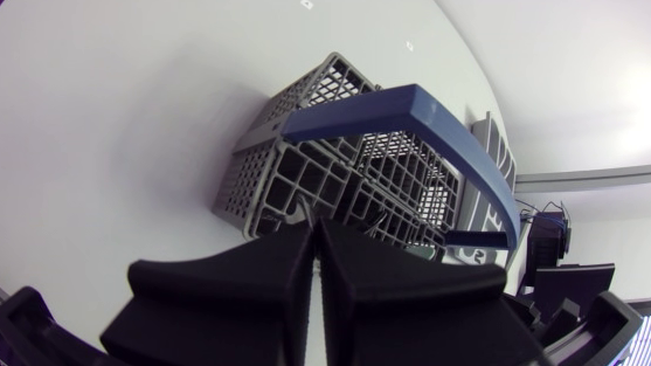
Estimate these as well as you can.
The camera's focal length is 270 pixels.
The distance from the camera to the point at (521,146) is 39.0 inches.
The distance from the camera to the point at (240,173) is 8.0 inches.
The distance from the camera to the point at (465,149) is 4.2 inches.
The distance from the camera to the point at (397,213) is 8.8 inches.
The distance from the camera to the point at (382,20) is 15.9 inches.
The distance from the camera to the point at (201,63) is 9.2 inches.
